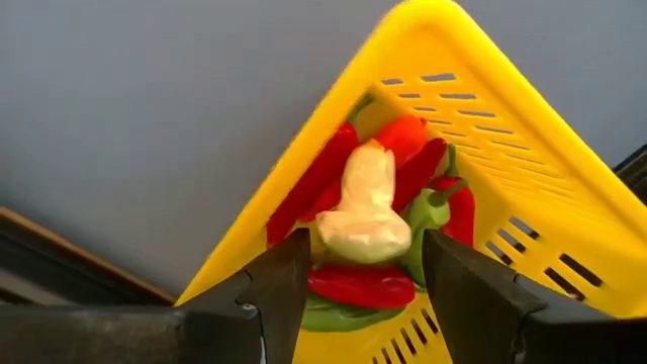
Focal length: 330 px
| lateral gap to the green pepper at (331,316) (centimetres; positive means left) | +0.8 |
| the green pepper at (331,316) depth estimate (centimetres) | 11.9 |
